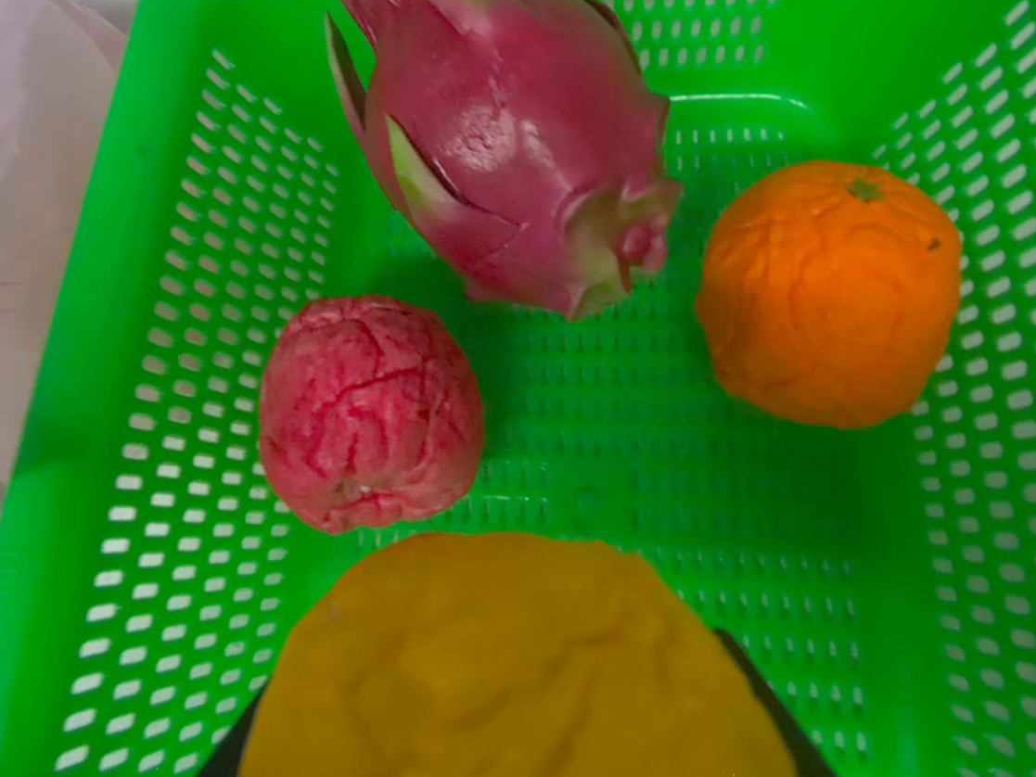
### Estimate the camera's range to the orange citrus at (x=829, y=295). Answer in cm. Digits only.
16.3

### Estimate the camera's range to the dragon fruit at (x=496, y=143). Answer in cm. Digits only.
17.1

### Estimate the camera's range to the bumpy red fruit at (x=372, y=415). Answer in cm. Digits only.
17.3

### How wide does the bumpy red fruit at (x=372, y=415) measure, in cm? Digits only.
6.4

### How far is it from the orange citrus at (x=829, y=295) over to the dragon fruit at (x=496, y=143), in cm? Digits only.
9.6

